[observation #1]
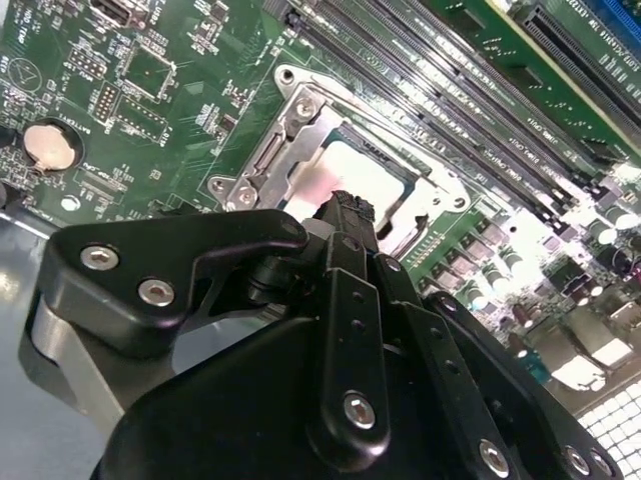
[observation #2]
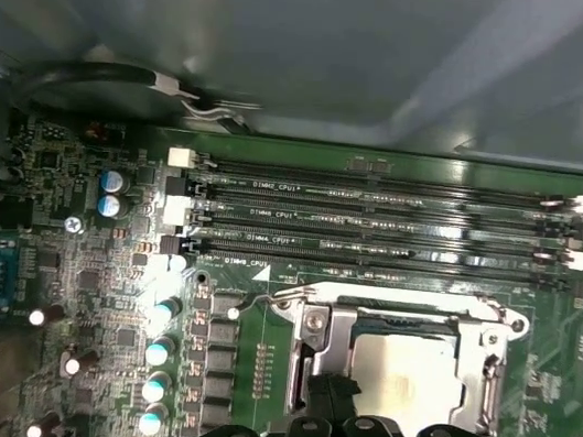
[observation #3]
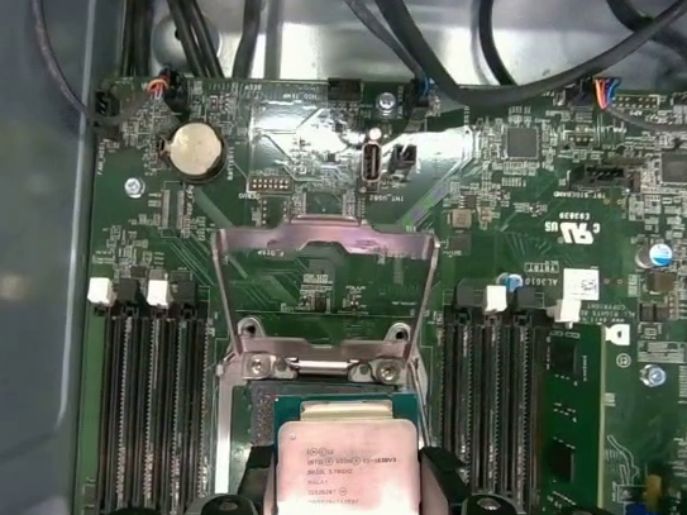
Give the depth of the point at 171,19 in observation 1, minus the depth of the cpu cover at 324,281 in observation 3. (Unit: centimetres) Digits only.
-4.2
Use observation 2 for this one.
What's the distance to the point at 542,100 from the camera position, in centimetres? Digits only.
10.0
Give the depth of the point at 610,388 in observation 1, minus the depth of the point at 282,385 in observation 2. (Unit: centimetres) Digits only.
2.7
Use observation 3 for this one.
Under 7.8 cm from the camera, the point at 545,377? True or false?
false
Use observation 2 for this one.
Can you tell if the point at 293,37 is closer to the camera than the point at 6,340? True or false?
true
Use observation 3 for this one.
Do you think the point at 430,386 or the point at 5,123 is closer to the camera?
point at 5,123
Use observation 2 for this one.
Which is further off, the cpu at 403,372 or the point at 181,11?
cpu at 403,372
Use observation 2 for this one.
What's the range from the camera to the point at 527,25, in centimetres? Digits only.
7.0
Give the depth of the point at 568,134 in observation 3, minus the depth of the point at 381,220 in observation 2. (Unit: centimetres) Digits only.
2.6
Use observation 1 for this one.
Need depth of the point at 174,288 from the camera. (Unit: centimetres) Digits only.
7.2
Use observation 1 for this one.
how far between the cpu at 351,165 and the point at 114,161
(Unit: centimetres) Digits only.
10.3
